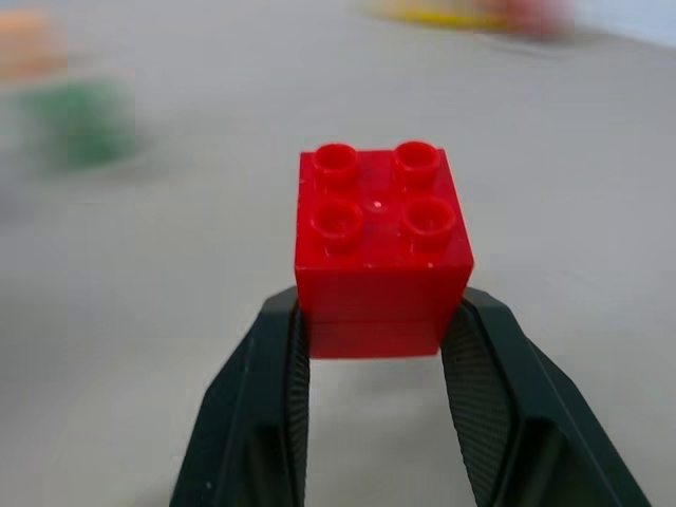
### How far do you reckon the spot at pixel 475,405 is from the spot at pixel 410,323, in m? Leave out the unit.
0.020

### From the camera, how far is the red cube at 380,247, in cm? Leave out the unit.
7.5

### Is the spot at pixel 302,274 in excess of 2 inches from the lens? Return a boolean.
true

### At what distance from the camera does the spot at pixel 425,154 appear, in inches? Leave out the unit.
3.3

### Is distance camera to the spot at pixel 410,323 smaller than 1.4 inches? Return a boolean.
false

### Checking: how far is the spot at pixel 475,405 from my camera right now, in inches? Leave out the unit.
2.8

